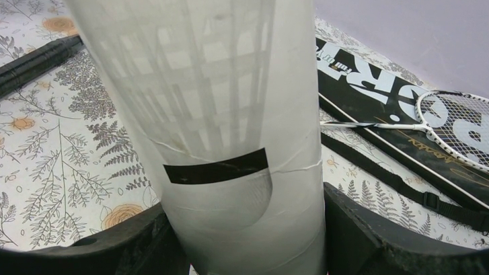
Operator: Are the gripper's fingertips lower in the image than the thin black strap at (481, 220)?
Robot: No.
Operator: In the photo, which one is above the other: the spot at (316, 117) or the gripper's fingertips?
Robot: In the photo, the spot at (316, 117) is above the gripper's fingertips.
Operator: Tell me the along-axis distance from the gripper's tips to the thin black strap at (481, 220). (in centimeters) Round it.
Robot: 9 centimeters.
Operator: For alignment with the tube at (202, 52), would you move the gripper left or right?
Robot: Left, as far as I can tell.
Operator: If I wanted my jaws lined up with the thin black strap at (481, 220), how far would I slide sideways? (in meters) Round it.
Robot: That's 0.28 meters right.
